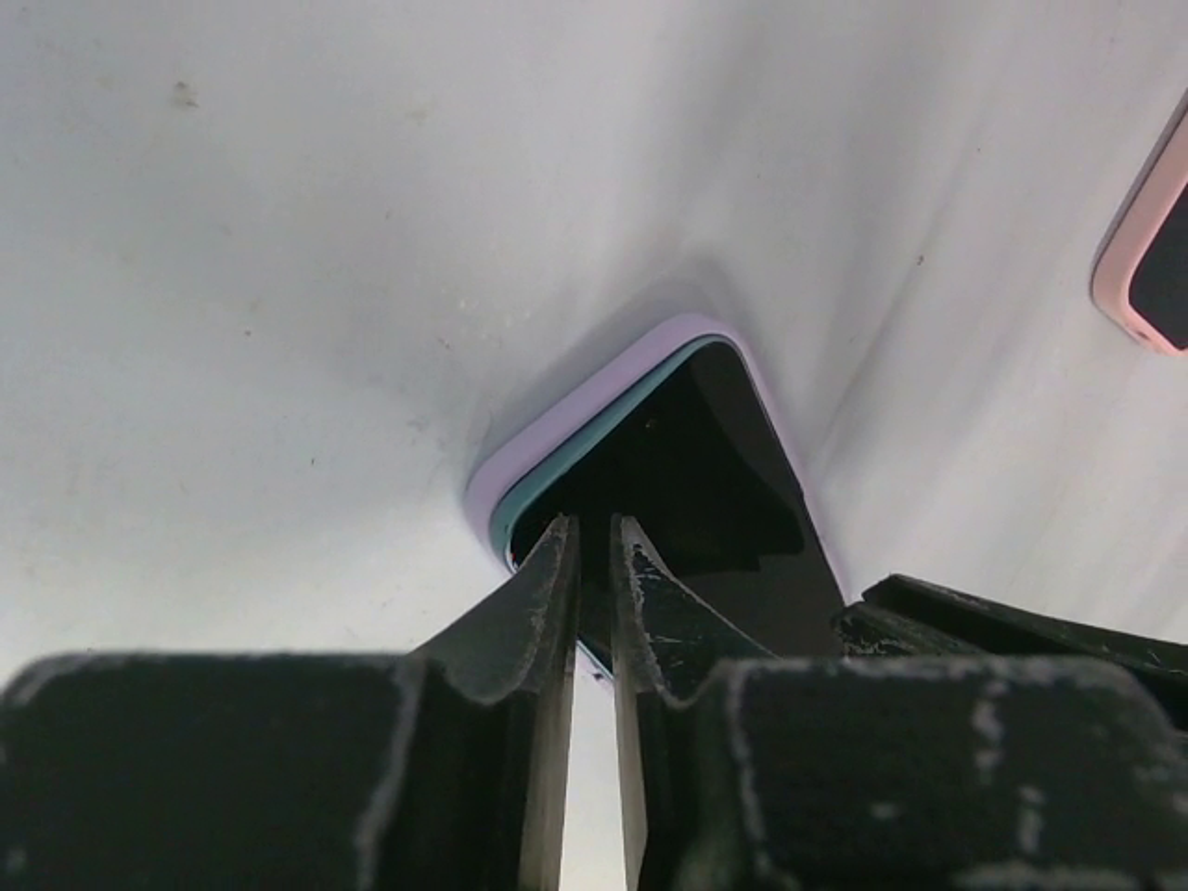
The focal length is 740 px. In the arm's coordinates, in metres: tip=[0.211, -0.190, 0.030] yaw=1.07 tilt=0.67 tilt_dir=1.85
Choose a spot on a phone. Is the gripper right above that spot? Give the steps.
Phone: pixel (715, 483)
Where the gripper would land: (553, 496)
Offset right in the image ≈ 0.044 m
Offset up in the image ≈ -0.008 m
Image right, in the arm's axes = (cos(yaw), sin(yaw)) = (cos(1.07), sin(1.07)) = (0.480, 0.877)
Image up, in the arm's axes = (-sin(yaw), cos(yaw)) = (-0.877, 0.480)
Move = offset right × image right + offset up × image up = 0.044 × (0.480, 0.877) + (-0.008) × (-0.877, 0.480) = (0.028, 0.035) m
Target = tip + move = (0.211, -0.190) + (0.028, 0.035) = (0.239, -0.155) m
Length of the move = √(0.028² + 0.035²) = 0.045 m
Lined up (within 0.02 m)? 0.045 ≥ 0.02, so no
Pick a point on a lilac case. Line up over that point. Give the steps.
Lilac case: pixel (559, 418)
Where the gripper would land: (553, 496)
Offset right in the image ≈ 0.005 m
Offset up in the image ≈ 0.015 m
Image right, in the arm's axes = (cos(yaw), sin(yaw)) = (cos(1.07), sin(1.07)) = (0.480, 0.877)
Image up, in the arm's axes = (-sin(yaw), cos(yaw)) = (-0.877, 0.480)
Move = offset right × image right + offset up × image up = 0.005 × (0.480, 0.877) + 0.015 × (-0.877, 0.480) = (-0.011, 0.012) m
Target = tip + move = (0.211, -0.190) + (-0.011, 0.012) = (0.200, -0.178) m
Length of the move = √((-0.011)² + 0.012²) = 0.016 m
Lined up already (within 0.02 m)? 0.016 < 0.02, so yes
